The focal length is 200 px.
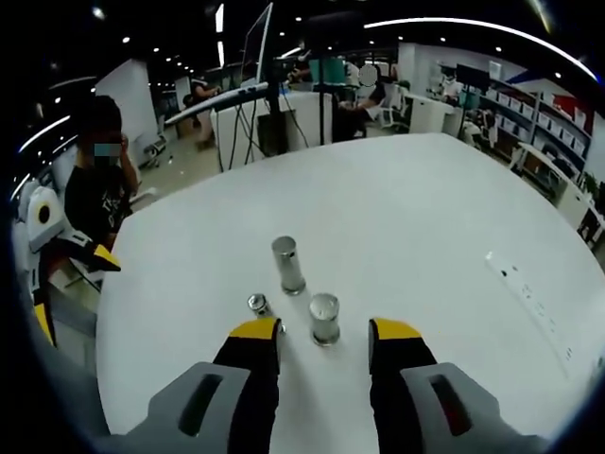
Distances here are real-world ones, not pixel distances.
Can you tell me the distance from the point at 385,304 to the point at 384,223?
122 mm

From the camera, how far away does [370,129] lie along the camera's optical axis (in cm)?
214.8

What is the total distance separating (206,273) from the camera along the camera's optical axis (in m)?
0.216

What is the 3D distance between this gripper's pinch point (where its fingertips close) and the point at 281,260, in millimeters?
61

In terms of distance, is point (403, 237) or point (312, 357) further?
point (403, 237)

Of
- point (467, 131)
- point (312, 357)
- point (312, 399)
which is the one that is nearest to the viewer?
point (312, 399)

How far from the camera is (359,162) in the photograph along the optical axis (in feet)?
1.352

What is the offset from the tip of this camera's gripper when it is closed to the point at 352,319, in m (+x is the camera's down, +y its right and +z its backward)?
(0.020, 0.031, -0.048)

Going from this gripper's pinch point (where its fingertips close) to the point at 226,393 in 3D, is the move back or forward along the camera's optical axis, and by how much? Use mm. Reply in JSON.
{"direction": "back", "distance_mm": 81}

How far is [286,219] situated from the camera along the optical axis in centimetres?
28.1

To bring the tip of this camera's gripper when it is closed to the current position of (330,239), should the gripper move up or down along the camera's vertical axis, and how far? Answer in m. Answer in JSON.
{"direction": "up", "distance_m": 0.051}

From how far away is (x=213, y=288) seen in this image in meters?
0.201

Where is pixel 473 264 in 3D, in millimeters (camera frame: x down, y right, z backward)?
(44, 209, -203)

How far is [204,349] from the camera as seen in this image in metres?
0.148

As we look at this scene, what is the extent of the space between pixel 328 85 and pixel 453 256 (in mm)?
1661

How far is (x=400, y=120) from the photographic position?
8.910ft

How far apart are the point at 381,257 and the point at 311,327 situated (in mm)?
113

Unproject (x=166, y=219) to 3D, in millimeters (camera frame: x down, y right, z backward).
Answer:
(-22, -277, -301)

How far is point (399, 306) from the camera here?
0.582ft

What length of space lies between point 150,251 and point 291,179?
28.6cm

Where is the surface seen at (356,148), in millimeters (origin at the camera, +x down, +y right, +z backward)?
(-215, 108, -479)

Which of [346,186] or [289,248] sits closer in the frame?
[289,248]

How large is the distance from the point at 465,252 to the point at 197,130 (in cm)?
445.0

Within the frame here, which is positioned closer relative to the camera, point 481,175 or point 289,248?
point 289,248

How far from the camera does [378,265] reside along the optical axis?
21.7 centimetres

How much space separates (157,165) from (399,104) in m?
4.348

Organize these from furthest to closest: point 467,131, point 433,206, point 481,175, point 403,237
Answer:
point 467,131 > point 481,175 > point 433,206 > point 403,237
